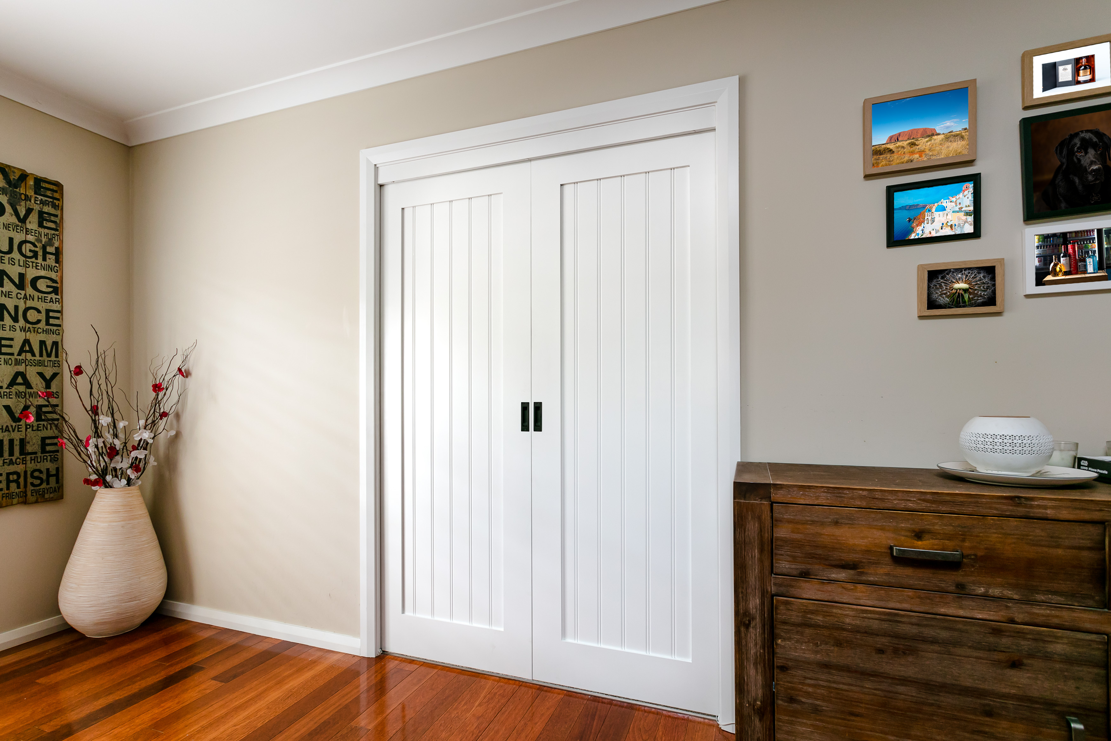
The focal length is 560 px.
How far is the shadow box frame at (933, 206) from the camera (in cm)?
165.8
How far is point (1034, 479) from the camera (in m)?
1.336
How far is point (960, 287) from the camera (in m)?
1.609
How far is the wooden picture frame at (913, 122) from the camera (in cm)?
166.0
